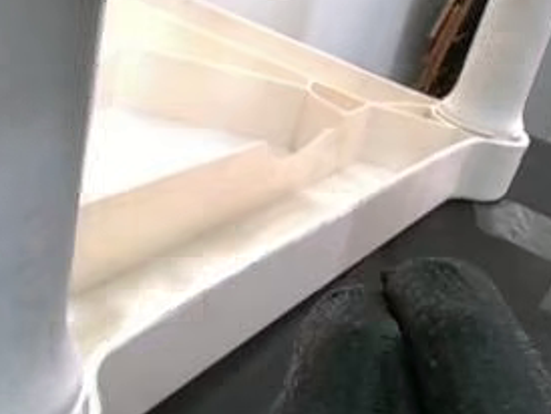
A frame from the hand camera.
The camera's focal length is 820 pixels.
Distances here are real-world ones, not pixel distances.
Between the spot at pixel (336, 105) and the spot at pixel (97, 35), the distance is 12 in.
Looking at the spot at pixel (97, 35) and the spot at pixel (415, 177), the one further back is the spot at pixel (415, 177).
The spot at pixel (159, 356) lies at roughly 9 in from the camera.
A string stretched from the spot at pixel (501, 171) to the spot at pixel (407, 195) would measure 5 in.
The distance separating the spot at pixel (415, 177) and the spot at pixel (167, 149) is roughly 5 in.
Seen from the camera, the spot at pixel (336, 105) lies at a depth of 18 in.
